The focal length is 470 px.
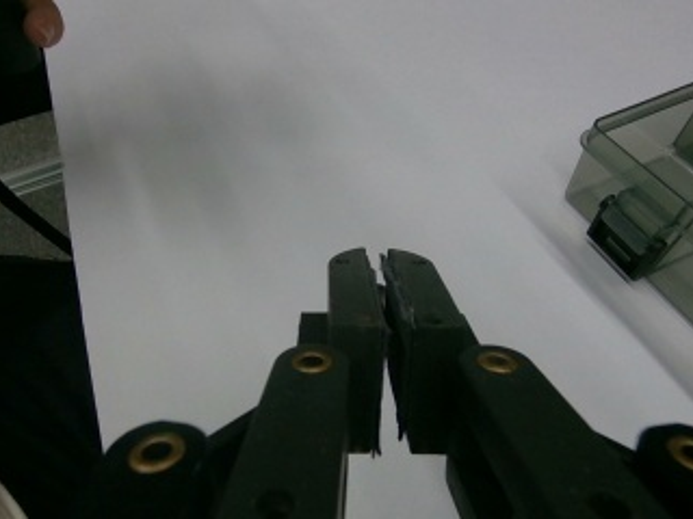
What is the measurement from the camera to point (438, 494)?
0.149m

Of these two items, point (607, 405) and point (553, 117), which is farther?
point (553, 117)

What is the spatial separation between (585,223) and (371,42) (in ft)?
0.575

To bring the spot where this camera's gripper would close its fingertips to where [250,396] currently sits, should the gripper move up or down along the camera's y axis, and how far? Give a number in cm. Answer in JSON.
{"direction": "down", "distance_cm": 4.2}

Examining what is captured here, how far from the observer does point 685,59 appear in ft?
0.885

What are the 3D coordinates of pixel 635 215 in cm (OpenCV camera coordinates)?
(10.3, -1.6, 17.0)

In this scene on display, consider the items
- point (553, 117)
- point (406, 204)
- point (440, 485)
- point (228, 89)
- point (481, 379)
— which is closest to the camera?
point (481, 379)

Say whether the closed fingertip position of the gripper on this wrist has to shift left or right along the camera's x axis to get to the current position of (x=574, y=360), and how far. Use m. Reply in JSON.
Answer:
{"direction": "right", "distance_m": 0.077}

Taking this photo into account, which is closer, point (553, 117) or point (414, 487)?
point (414, 487)

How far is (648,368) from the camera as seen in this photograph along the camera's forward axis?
16.9cm

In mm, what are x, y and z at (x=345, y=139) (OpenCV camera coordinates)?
(-1, -63, 246)

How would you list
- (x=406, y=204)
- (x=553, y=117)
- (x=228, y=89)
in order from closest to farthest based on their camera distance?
(x=406, y=204) < (x=553, y=117) < (x=228, y=89)

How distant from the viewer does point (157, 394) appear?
17.3cm

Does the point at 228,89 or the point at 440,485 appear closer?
the point at 440,485

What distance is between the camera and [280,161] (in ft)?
0.786

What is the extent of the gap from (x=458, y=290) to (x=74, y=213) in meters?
0.186

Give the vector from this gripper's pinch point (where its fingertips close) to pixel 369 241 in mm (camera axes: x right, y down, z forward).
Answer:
(4, -17, 95)

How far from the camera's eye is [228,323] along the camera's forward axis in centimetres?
18.8

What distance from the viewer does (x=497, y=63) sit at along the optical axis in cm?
27.7

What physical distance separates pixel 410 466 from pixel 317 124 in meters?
0.177

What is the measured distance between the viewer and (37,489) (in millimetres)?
235

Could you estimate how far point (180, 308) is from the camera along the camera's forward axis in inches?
7.60

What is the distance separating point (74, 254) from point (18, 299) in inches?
4.19

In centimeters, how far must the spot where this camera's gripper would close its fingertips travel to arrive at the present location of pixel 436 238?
10.1

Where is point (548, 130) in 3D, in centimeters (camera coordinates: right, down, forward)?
(10.3, -6.6, 24.2)

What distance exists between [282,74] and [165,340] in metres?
0.177

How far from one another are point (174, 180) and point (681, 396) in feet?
0.760
